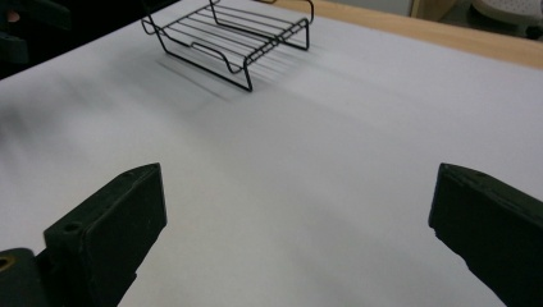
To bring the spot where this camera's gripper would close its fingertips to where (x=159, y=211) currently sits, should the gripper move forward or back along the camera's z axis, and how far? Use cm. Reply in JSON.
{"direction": "back", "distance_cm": 2.3}

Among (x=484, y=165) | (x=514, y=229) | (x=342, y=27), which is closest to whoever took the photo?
(x=514, y=229)

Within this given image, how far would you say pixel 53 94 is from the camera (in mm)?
395

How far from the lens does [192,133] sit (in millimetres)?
292

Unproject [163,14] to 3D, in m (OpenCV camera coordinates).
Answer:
(-0.211, -0.272, 0.543)

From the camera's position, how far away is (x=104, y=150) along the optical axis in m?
0.295

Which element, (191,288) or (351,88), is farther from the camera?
(351,88)

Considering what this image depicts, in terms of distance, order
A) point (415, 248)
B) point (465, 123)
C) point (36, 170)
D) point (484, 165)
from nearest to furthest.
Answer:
1. point (415, 248)
2. point (484, 165)
3. point (465, 123)
4. point (36, 170)

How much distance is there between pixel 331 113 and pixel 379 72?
8.7cm

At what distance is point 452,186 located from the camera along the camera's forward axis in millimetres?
82

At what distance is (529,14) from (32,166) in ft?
6.119

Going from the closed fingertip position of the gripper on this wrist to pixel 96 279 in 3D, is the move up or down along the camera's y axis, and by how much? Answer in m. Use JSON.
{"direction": "down", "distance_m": 0.021}

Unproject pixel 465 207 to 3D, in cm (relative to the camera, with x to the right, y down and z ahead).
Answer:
(5.5, 1.6, 7.8)

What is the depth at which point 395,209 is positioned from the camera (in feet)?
0.661

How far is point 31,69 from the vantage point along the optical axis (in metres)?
0.460

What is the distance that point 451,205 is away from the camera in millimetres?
83

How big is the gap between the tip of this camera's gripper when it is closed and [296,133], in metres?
0.159

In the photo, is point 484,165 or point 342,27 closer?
point 484,165

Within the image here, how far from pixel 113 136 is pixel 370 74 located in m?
0.296

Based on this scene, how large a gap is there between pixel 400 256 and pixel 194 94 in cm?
27.7

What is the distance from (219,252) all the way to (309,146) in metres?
0.119

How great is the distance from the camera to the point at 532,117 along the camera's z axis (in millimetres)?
239

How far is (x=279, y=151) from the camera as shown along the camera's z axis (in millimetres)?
256

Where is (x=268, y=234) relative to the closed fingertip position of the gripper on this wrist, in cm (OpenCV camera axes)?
(-1.1, 5.3, 9.1)

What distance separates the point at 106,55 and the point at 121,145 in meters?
0.248

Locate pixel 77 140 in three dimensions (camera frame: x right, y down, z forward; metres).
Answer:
(-0.220, -0.015, 0.314)

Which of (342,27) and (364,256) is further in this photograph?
(342,27)
